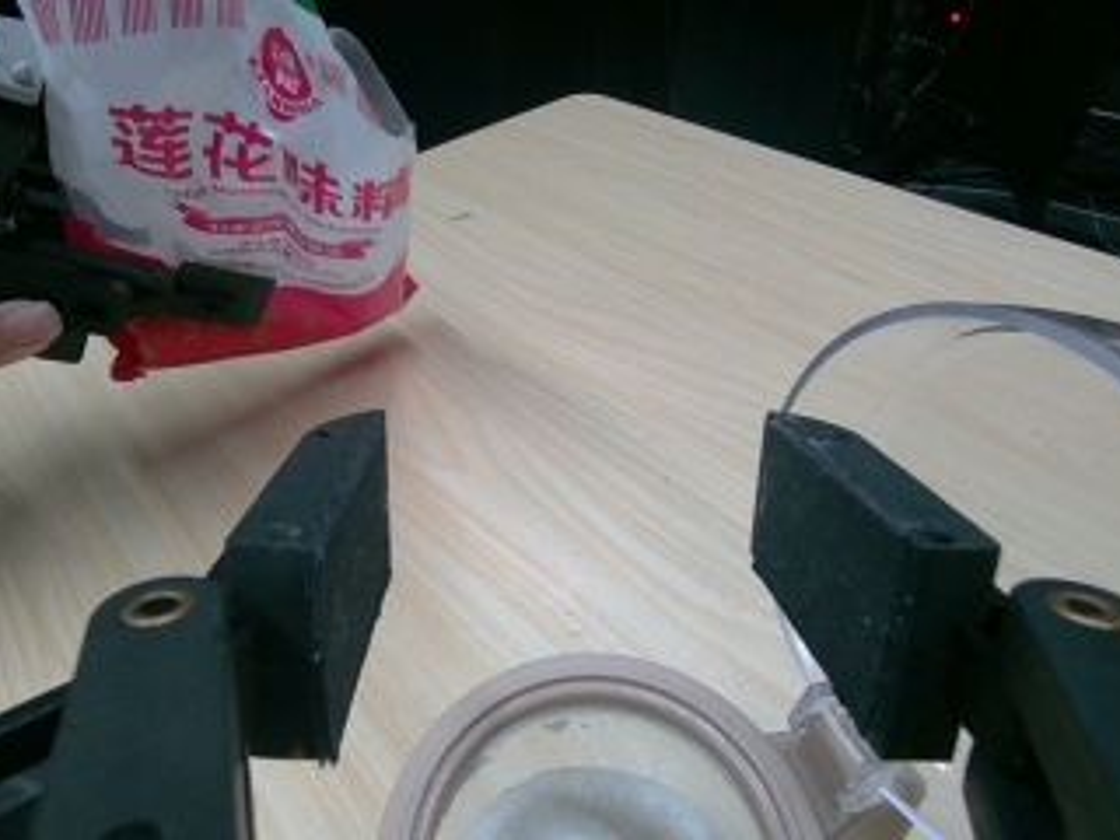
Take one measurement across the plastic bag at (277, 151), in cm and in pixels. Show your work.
True span ~ 12.9 cm
Opposite edges: (68, 191), (412, 127)
Apparent span = sqrt((412 - 68)**2 + (191 - 127)**2) = 350 px
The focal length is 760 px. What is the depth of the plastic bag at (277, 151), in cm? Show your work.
Distance from the camera = focal length * true span / apparent span = 760 * 12.9 / 350 = 28.0 cm
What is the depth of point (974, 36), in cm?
162.5
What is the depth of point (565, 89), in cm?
151.2
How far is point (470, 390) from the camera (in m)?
0.37
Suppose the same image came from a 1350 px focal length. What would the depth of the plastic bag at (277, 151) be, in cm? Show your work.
Distance from the camera = focal length * true span / apparent span = 1350 * 12.9 / 350 = 49.8 cm
